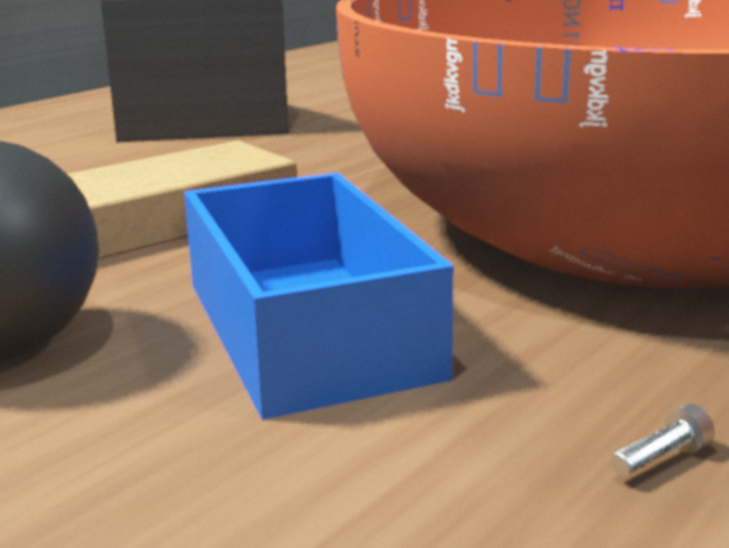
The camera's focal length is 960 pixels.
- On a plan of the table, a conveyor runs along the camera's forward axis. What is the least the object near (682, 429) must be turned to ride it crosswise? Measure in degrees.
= 36
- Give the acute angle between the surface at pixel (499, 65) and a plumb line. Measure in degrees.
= 1
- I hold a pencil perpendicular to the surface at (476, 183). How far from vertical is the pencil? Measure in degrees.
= 64
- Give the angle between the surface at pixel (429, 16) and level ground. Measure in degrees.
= 86
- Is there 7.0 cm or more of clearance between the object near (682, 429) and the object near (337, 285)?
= No
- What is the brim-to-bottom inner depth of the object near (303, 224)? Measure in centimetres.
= 2.8
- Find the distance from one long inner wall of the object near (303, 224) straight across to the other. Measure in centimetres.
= 4.3
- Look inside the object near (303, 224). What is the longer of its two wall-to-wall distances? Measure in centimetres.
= 7.9
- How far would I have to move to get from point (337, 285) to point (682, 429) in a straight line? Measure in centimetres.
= 7.9
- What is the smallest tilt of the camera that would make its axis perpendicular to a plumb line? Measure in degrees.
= 23
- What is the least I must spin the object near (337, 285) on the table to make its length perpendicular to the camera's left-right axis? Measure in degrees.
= 20
